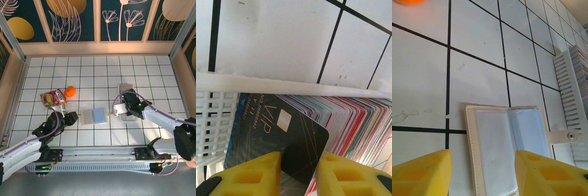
How far is the surface at column 545, row 10 away from the surface at column 561, row 165? No need to be exact. Spell it out.
Answer: Fifty centimetres
Find the depth of the surface at column 521, row 103. No need to be exact. Spell it out.
Answer: Twenty-six centimetres
Is the surface at column 423, row 11 nearer to the camera than the surface at column 555, row 155, or the other way round?
Answer: The surface at column 423, row 11
the camera and the surface at column 561, row 165 more than 18 centimetres apart? Yes or no?
Answer: No
what is distance of the surface at column 449, row 173 to the camera
No need to be exact. Spell it out.
Answer: Nine centimetres
Which object has the greater depth, the surface at column 545, row 10 or the surface at column 496, row 93?
Answer: The surface at column 545, row 10
